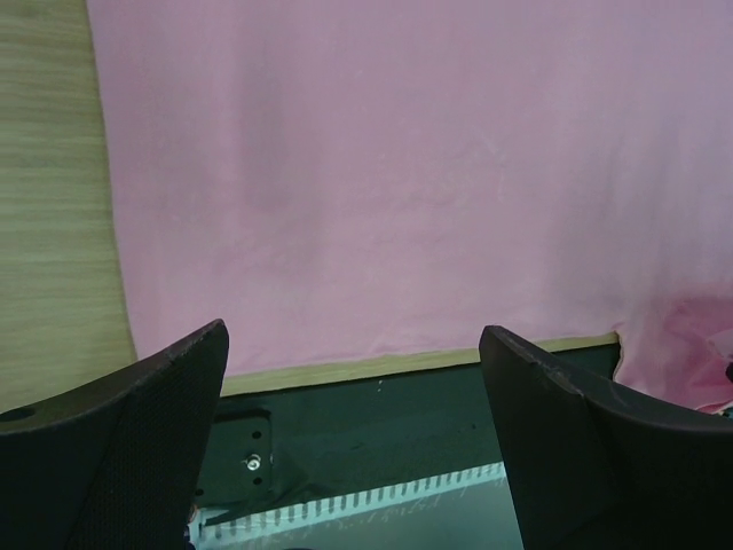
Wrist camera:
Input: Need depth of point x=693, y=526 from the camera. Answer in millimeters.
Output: 60
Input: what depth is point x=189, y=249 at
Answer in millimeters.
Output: 266
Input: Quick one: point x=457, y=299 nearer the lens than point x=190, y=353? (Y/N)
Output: N
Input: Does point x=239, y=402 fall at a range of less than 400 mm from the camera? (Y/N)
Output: Y
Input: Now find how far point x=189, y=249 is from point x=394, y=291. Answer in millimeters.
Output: 141
